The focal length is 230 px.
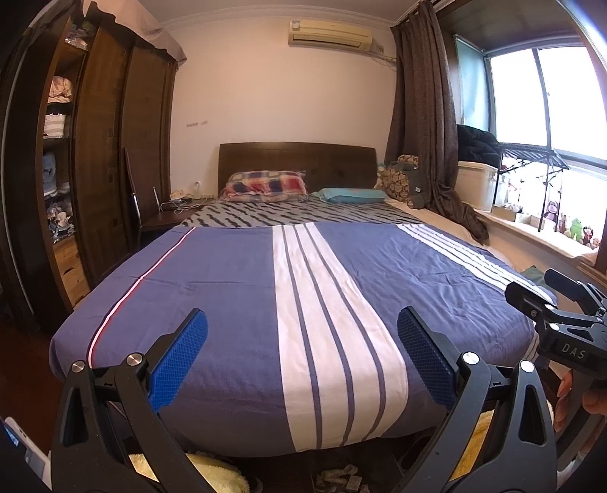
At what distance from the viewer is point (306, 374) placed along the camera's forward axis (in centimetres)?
31.4

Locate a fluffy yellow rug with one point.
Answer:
[212,474]

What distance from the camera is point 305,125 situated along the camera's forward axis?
1974mm

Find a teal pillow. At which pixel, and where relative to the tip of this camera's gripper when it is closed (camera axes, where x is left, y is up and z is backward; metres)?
(351, 195), offset (-0.360, 0.418, -1.632)

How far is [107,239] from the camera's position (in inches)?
44.55

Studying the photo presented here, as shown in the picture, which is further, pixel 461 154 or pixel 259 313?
pixel 461 154

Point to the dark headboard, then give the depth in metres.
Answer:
[295,160], 2.005 metres

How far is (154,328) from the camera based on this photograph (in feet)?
1.218

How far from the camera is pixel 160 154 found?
1770 millimetres

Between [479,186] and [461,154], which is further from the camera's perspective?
[461,154]

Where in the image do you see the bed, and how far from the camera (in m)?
[227, 288], 0.548 m

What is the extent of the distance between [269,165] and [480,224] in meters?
1.730

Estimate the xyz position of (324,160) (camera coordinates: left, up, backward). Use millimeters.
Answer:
(-178, 761, -2033)

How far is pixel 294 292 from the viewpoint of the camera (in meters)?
0.543

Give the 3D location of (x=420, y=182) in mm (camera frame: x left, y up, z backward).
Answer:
(-928, 496, -1665)

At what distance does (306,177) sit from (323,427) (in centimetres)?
197.2

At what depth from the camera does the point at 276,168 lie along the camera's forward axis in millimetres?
2002

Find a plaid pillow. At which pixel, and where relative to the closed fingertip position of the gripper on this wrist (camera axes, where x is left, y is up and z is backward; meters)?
(266, 184), offset (0.289, 0.483, -1.574)

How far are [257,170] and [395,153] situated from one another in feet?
4.376

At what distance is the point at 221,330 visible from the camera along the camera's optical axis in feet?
1.299

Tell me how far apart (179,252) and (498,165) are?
1931 millimetres
